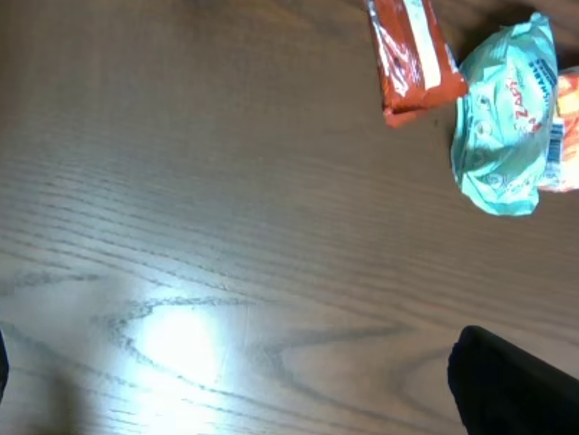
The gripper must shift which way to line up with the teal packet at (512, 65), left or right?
That's right.

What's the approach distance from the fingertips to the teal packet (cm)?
Still 19.9 centimetres.

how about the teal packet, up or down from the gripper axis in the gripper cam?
I'd say up.

